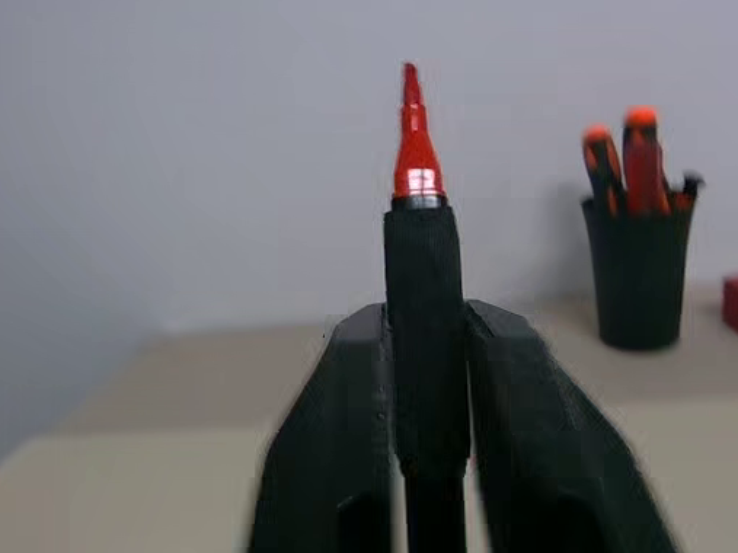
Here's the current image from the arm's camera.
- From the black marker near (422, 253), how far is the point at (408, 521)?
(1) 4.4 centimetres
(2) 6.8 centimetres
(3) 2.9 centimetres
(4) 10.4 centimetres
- 1
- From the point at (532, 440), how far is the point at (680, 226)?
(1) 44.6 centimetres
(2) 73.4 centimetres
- 1
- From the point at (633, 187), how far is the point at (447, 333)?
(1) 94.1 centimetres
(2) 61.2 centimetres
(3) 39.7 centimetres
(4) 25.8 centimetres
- 3
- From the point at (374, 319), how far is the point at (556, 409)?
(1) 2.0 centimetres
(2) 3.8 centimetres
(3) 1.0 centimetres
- 2
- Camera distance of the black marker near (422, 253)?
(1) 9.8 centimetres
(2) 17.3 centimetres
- 1
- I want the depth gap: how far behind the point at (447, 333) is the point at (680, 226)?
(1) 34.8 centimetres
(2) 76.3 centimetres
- 1
